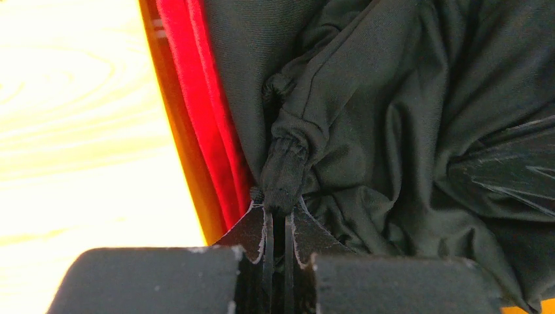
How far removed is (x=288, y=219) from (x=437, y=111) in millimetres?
113

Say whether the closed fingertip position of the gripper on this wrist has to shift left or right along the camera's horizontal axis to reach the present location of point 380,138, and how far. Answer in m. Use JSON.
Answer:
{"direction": "right", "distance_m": 0.058}

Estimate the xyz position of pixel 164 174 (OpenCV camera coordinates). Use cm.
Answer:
(-10.2, 1.3, 24.5)

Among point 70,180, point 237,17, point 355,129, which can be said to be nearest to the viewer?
point 237,17

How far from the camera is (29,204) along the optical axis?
0.233 meters

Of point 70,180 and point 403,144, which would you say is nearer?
point 403,144

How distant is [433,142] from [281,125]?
0.305ft

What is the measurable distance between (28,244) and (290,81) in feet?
0.870

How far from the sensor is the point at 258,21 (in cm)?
13.0

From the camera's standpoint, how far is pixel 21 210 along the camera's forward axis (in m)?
0.233

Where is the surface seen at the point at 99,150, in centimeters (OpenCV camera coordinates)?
(-15.4, -0.7, 23.6)

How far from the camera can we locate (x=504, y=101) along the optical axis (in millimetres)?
148

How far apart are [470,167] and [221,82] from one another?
5.66 inches

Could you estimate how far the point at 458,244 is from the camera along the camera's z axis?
0.173 m

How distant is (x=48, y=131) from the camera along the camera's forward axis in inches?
9.01

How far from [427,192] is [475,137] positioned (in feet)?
0.132

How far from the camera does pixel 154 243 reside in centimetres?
25.0

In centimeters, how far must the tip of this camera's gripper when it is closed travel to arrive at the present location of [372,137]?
6.1

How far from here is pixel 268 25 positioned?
0.134 metres

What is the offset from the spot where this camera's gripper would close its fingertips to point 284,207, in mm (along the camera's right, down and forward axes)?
(2, 1, -42)

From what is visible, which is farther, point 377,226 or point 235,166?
point 377,226

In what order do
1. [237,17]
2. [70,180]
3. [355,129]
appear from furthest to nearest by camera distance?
[70,180] → [355,129] → [237,17]

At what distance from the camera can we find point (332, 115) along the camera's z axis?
13.4 cm

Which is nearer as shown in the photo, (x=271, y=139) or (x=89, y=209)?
(x=271, y=139)

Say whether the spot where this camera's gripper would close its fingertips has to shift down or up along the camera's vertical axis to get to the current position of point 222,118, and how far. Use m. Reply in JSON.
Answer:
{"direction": "up", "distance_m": 0.036}

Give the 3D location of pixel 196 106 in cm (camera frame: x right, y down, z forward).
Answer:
(-4.0, -2.4, 12.9)

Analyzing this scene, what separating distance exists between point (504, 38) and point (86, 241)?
0.332 meters
